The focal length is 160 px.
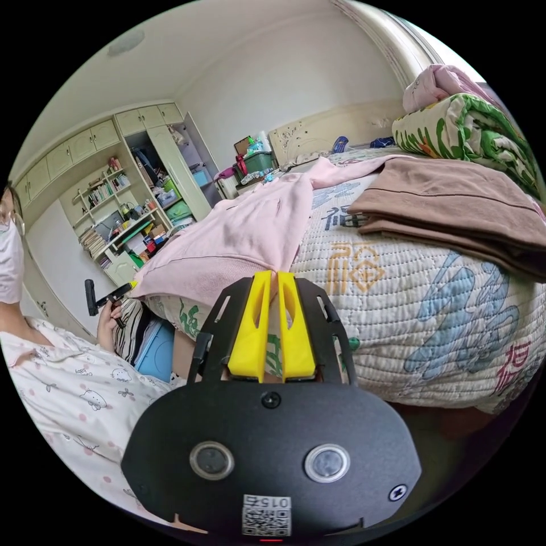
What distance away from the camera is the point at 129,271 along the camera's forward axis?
6.570ft

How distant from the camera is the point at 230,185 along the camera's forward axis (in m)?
2.723

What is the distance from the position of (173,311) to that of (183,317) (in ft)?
0.218

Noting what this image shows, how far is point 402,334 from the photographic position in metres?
0.147

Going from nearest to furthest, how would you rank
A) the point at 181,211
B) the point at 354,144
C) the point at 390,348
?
1. the point at 390,348
2. the point at 354,144
3. the point at 181,211

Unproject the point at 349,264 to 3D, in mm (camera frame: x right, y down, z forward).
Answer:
(110, -17, 210)

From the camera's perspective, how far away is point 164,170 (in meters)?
2.390

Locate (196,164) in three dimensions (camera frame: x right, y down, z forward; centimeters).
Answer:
(-172.4, -257.2, 293.4)

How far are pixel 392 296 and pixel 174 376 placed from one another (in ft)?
2.384

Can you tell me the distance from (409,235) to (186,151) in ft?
14.173

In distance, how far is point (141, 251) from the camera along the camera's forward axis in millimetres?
2380

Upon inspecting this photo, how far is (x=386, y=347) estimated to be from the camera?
15.6 centimetres

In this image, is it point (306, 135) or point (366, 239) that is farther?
point (306, 135)

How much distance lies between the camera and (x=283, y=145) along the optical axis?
86.63 inches

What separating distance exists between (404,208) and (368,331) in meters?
0.199

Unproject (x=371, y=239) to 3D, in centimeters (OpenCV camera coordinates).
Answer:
(15.3, -5.7, 21.5)

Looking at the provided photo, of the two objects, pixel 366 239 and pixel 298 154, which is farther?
pixel 298 154

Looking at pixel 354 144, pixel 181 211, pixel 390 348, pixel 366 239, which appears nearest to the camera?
pixel 390 348

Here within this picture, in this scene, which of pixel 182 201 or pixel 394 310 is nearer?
pixel 394 310

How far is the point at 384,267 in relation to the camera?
18.2 cm

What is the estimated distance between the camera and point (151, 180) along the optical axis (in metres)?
2.169

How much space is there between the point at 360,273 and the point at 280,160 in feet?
9.764

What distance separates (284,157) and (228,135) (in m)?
1.293
